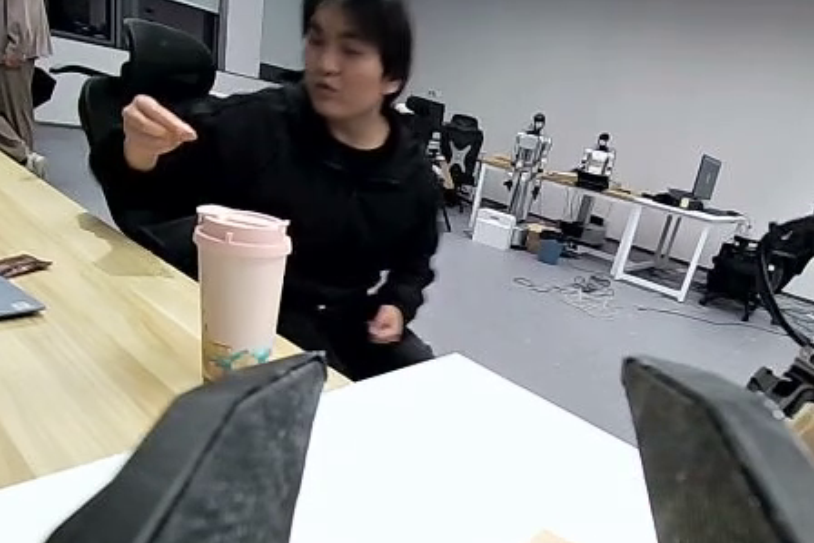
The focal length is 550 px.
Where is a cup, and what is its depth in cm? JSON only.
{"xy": [244, 247], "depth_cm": 41.8}
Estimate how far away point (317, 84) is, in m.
0.848
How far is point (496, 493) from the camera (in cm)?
45.6
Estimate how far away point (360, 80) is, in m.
0.840
